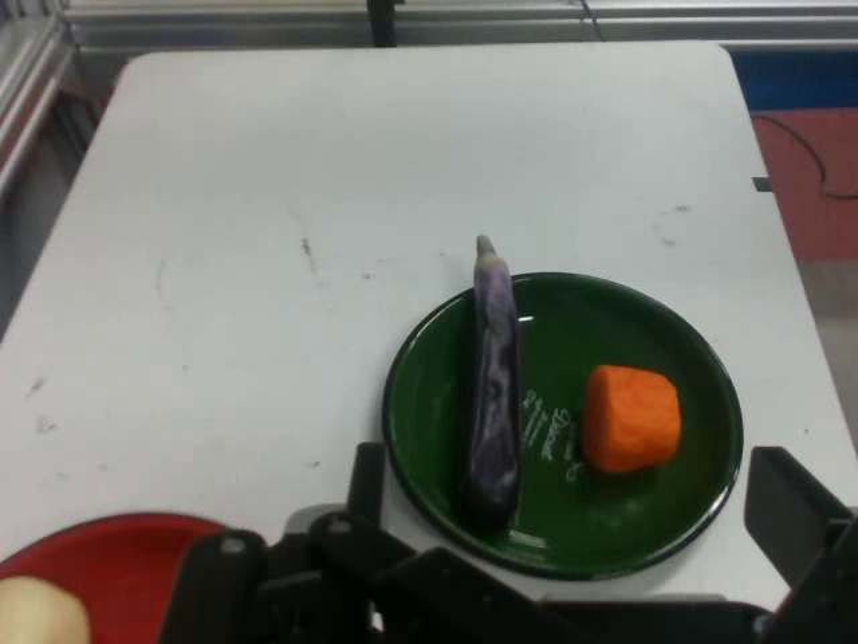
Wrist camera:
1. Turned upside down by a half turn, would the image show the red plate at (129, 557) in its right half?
yes
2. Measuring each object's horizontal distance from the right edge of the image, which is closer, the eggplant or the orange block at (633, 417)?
the orange block
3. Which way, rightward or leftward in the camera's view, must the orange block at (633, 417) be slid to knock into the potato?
leftward
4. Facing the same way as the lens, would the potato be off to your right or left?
left
